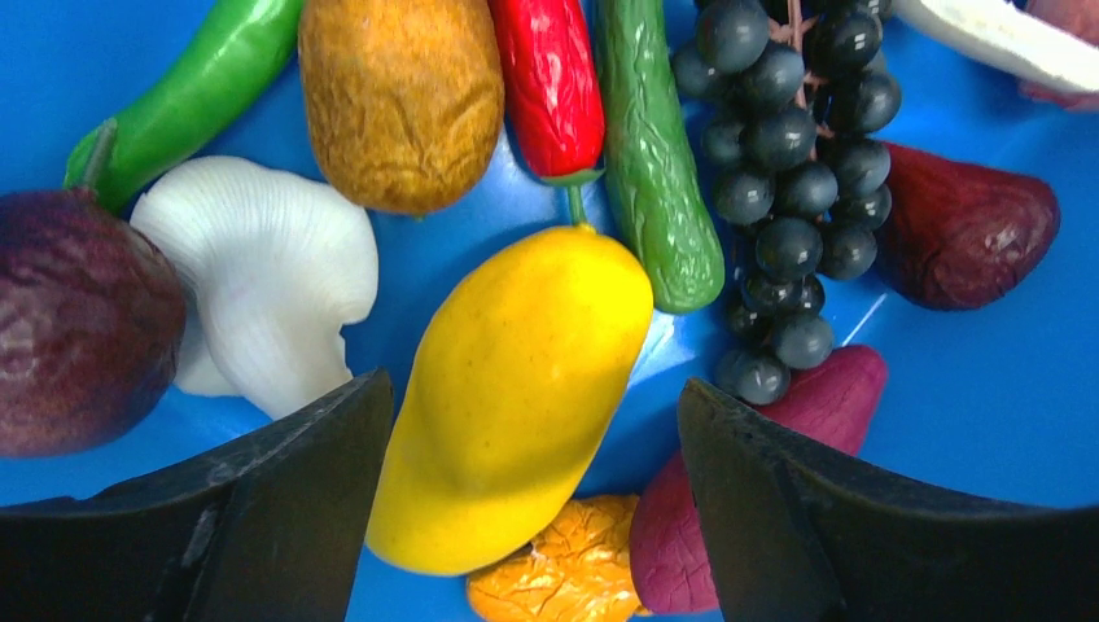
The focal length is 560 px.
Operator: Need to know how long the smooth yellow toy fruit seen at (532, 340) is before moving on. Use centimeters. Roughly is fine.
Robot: 12 cm
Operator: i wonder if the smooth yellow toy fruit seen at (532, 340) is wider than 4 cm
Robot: Yes
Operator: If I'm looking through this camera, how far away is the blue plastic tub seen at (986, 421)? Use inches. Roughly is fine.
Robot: 7 in
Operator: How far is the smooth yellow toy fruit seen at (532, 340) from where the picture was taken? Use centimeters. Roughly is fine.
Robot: 15 cm
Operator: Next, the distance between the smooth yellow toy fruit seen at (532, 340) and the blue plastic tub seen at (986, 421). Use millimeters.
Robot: 143 mm
